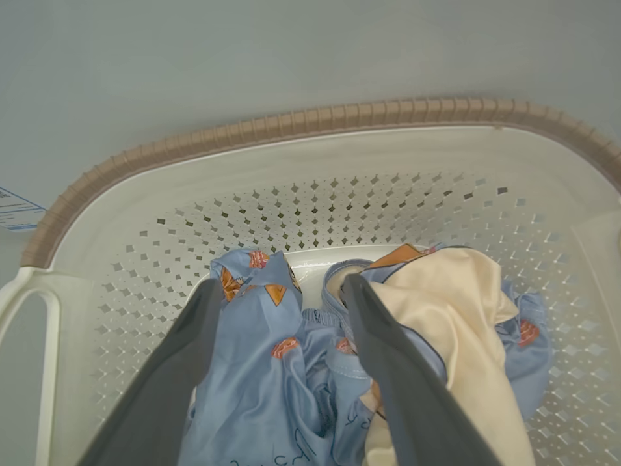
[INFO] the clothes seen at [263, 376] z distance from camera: 0.159 m
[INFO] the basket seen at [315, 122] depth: 0.147 m
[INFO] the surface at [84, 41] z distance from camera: 0.101 m
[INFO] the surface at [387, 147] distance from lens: 0.164 m
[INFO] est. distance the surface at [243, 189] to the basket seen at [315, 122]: 0.056 m
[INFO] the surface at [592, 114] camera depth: 0.181 m
